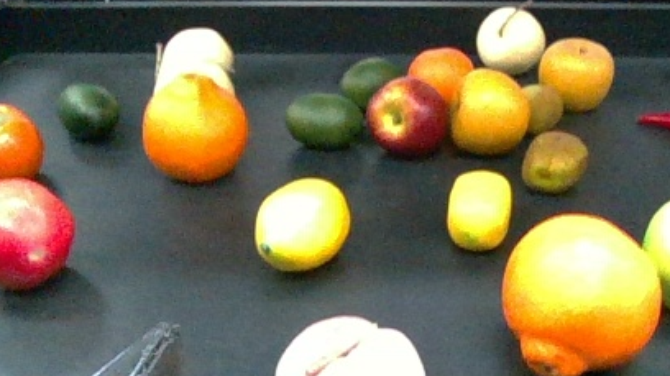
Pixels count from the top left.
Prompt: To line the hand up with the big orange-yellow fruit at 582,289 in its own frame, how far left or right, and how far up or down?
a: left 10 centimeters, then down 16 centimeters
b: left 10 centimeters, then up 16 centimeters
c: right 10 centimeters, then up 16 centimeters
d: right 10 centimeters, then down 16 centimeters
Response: d: right 10 centimeters, then down 16 centimeters

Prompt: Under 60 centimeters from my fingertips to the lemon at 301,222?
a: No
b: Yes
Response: b: Yes

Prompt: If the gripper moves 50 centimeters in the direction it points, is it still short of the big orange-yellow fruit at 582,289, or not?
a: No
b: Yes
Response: a: No

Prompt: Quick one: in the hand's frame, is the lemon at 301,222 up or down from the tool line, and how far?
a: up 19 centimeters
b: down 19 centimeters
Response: b: down 19 centimeters

